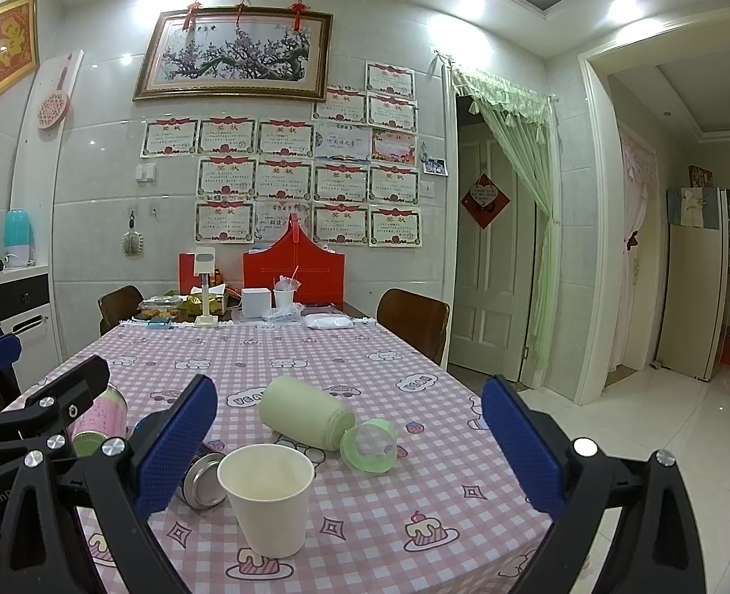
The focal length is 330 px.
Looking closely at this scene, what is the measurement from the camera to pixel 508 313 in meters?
2.313

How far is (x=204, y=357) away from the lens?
66.7cm

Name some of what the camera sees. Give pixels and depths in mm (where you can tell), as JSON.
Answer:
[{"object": "pale green bottle", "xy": [307, 414], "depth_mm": 371}, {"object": "pink checked tablecloth", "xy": [350, 363], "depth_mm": 709}, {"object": "white paper cup", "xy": [272, 497]}]

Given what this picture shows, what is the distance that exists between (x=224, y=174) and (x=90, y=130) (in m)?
0.806

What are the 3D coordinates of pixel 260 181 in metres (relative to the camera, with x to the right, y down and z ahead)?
(-0.469, -0.525, 1.395)

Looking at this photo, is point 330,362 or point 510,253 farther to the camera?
point 510,253

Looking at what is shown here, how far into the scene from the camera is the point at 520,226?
7.132ft

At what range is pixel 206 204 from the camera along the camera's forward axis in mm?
1333

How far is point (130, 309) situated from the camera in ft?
3.298

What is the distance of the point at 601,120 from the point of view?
153.1cm

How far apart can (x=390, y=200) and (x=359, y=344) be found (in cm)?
97.1

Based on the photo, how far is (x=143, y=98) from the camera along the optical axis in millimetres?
1110

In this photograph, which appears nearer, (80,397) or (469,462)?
(80,397)

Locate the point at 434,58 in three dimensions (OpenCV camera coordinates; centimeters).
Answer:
(42.5, -137.7, 154.9)

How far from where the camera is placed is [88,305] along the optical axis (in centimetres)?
120.9

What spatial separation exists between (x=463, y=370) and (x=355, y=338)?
1.926 m

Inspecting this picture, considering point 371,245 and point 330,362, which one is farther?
point 371,245

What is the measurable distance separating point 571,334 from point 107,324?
248.9 centimetres
